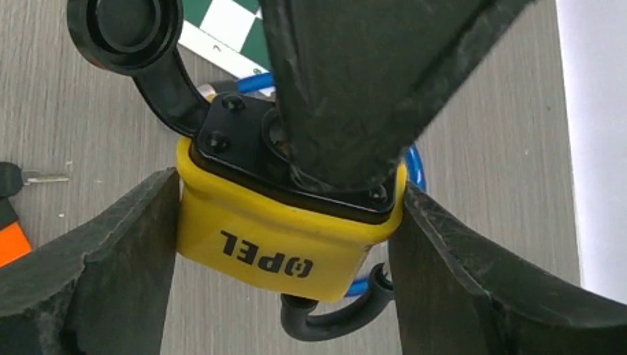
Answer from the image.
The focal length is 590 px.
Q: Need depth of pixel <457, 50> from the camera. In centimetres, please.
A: 7.5 cm, roughly.
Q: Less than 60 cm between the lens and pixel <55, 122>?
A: yes
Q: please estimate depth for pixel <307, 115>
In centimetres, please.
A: Pixel <307, 115> sits about 9.0 cm away.
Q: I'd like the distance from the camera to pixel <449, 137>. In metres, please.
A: Estimated at 0.579 m.
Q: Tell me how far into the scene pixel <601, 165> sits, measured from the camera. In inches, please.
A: It's about 26.1 in away.
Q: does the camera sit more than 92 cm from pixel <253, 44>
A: no
